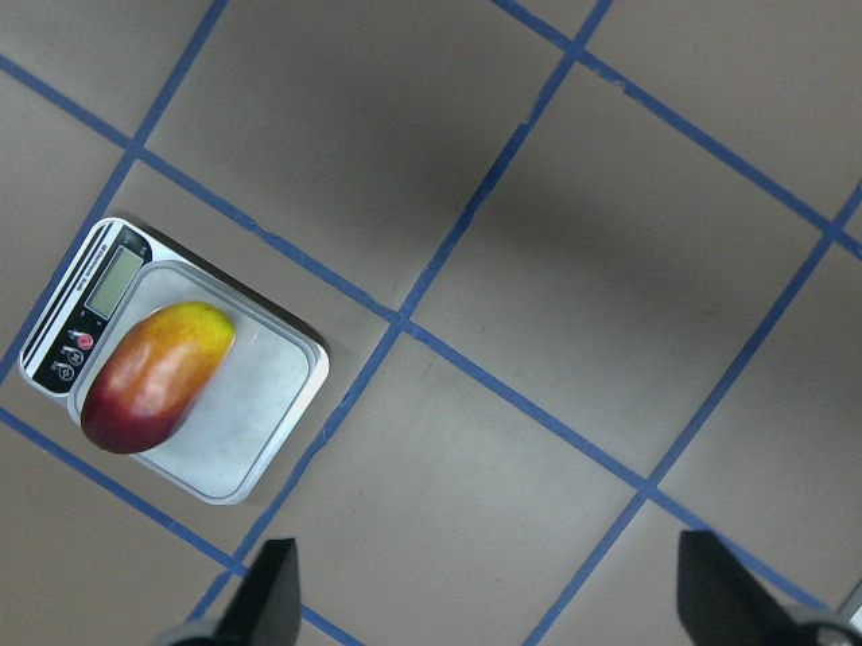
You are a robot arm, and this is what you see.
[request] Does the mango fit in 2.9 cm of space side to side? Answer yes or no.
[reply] No.
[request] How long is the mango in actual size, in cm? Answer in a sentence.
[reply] A ruler laid along the mango would read about 11 cm.
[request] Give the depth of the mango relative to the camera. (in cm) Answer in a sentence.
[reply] The camera is separated from the mango by 40 cm.
